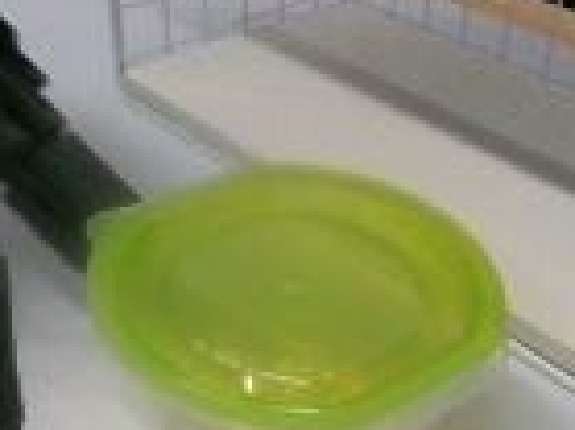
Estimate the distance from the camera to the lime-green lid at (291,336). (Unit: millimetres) 220 mm
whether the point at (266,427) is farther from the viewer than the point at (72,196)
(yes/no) No
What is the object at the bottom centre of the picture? A lidded food container
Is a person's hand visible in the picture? No, none is visible.
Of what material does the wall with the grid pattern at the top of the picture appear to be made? Thin metal wire
